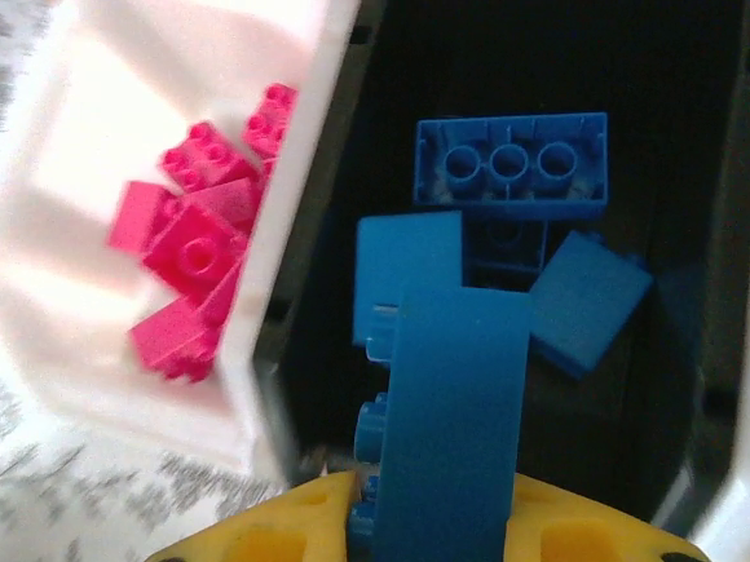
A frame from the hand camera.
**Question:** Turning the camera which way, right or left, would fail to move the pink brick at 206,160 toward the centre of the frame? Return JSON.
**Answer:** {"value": "right"}

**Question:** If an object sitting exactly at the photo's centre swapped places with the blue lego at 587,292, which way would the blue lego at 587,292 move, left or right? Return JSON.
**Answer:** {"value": "left"}

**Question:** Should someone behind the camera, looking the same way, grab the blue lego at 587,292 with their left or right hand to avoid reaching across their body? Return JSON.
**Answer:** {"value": "right"}

